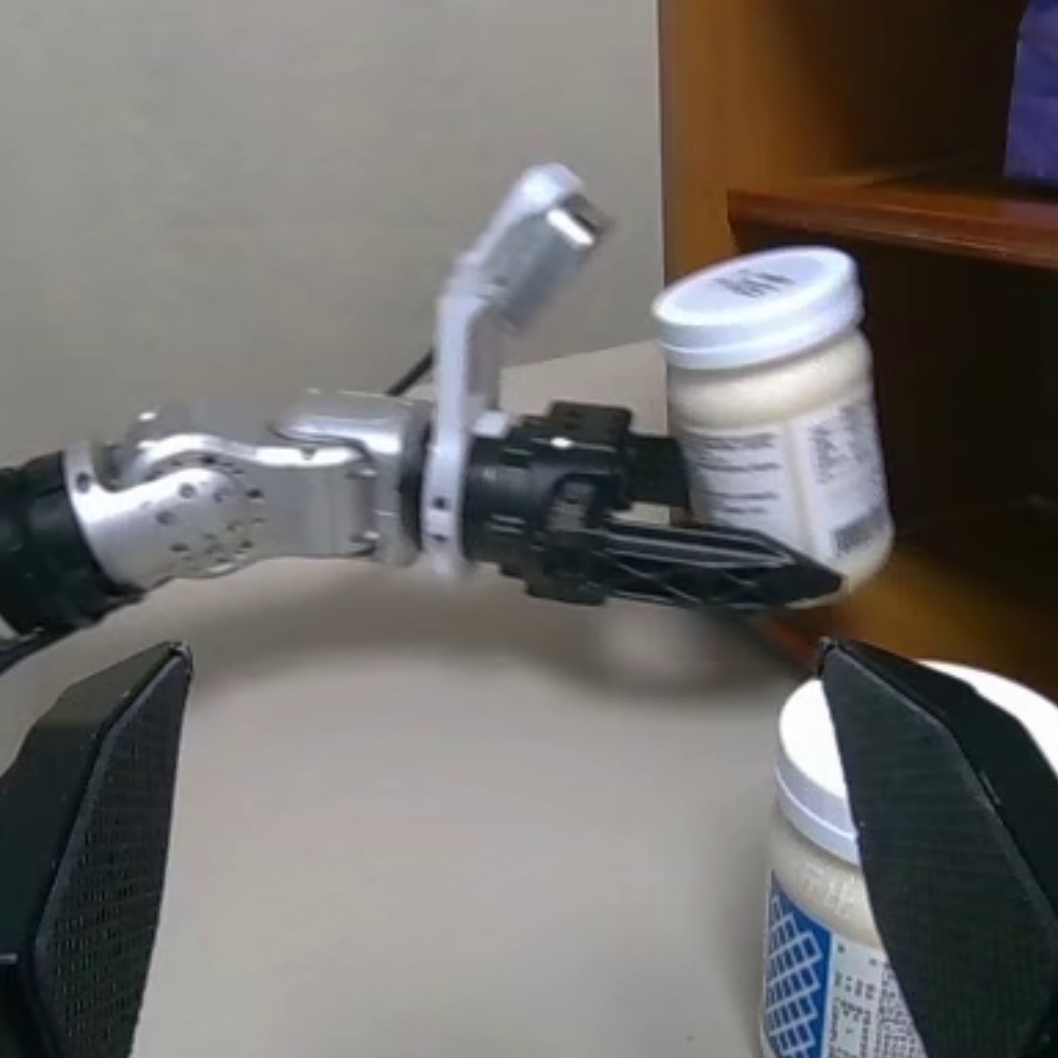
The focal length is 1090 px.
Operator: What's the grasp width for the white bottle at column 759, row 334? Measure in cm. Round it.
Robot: 5
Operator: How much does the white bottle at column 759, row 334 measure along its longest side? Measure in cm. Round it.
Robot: 9
